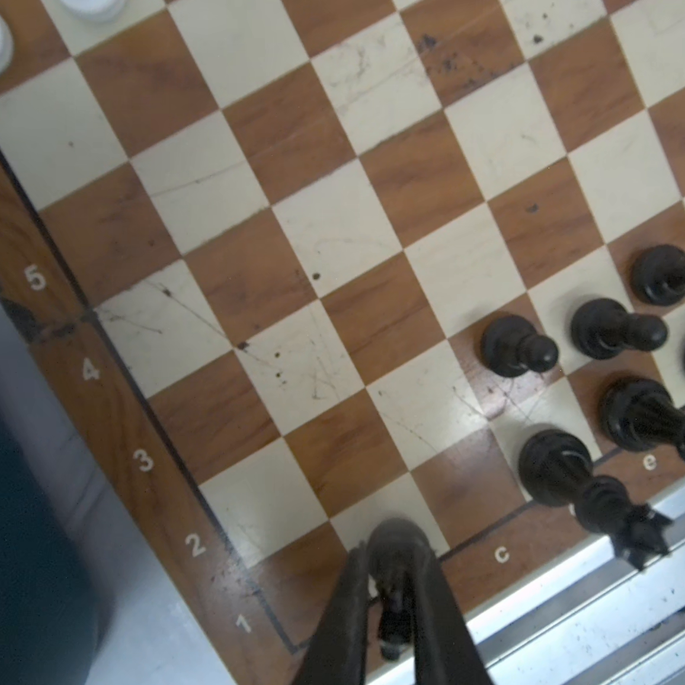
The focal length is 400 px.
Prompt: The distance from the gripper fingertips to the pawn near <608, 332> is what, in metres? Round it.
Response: Distance is 0.08 metres.

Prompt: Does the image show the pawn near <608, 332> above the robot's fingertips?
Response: Yes.

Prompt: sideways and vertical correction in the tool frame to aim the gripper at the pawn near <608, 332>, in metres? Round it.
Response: It's 0.06 metres right and 0.04 metres up in the gripper's frame.

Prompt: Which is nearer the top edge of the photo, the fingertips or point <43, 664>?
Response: The fingertips are closer to the top edge than point <43, 664>.

